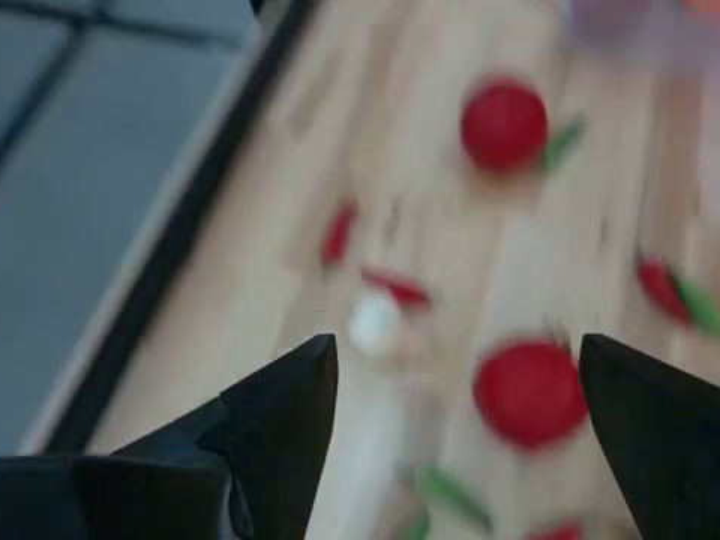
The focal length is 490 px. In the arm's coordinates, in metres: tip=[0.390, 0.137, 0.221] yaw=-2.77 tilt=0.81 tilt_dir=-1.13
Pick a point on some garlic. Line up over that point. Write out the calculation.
Garlic: pixel (374, 321)
Going straight down, the gripper lands at: (456, 460)
Error right in the picture: about -0.054 m
Error up in the picture: about 0.091 m
Picture right, in the arm's axes = (cos(yaw), sin(yaw)) = (cos(-2.77), sin(-2.77)) = (-0.932, -0.363)
Picture up, in the arm's axes = (-sin(yaw), cos(yaw)) = (0.363, -0.932)
Move = error right * picture right + error up * picture up = -0.054 * (-0.932, -0.363) + 0.091 * (0.363, -0.932) = (0.083, -0.065) m
Target = tip + move = (0.390, 0.137) + (0.083, -0.065) = (0.473, 0.072) m
Distance to move = sqrt(0.083^2 + (-0.065)^2) = 0.105 m
Lined up to begin with (within 0.02 m)? 0.105 >= 0.02, so no
